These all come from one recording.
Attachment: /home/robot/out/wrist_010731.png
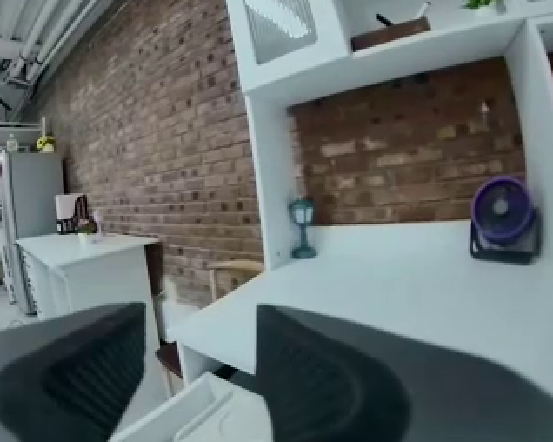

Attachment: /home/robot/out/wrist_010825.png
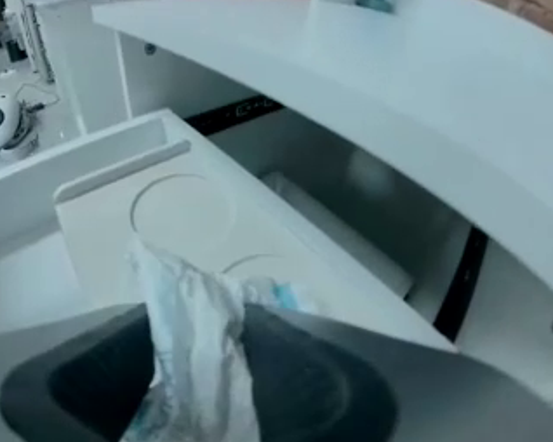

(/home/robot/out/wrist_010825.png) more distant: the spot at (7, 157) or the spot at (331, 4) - The spot at (7, 157)
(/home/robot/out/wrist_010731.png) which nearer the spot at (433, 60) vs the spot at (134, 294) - The spot at (433, 60)
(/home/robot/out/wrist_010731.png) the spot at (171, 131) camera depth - 1.2 meters
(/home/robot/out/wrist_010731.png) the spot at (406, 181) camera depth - 0.8 meters
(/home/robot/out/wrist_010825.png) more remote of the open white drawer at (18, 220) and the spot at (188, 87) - The spot at (188, 87)
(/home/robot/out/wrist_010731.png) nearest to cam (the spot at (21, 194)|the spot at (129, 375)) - The spot at (129, 375)
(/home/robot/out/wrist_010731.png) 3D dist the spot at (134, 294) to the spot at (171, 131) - 0.9 meters
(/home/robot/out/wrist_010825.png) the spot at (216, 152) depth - 0.2 meters
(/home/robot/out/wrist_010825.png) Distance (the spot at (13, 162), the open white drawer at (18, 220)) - 1.3 meters
